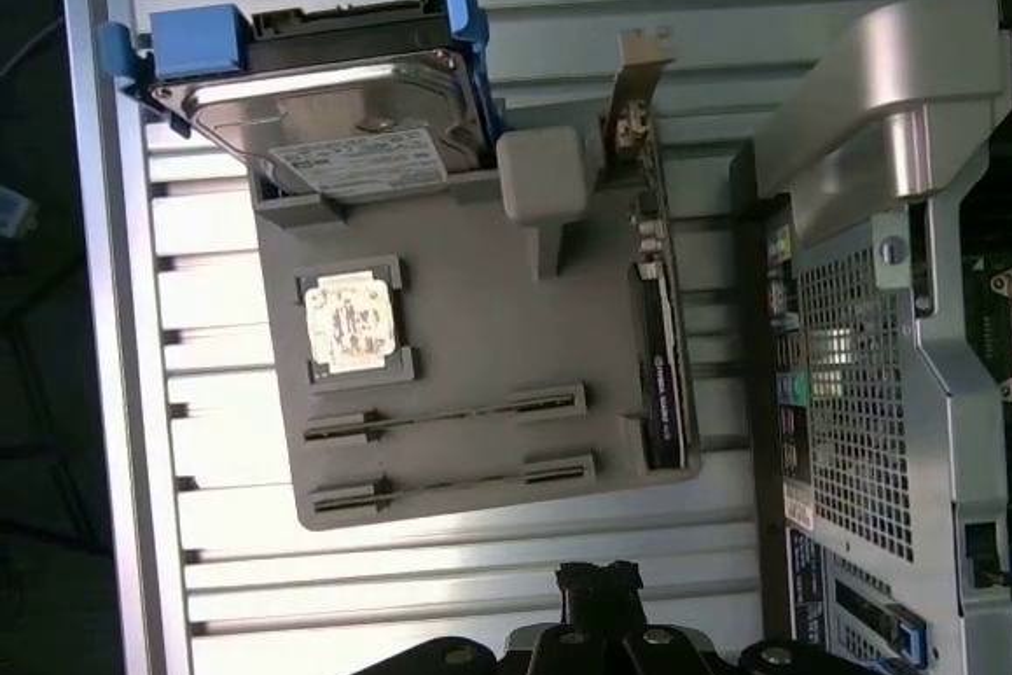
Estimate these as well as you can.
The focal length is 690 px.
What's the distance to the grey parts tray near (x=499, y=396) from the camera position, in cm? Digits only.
35.9
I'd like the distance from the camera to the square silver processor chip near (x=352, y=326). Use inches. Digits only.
13.6
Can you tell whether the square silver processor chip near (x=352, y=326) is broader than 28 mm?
Yes.
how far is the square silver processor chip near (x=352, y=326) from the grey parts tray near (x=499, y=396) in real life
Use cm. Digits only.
8.2
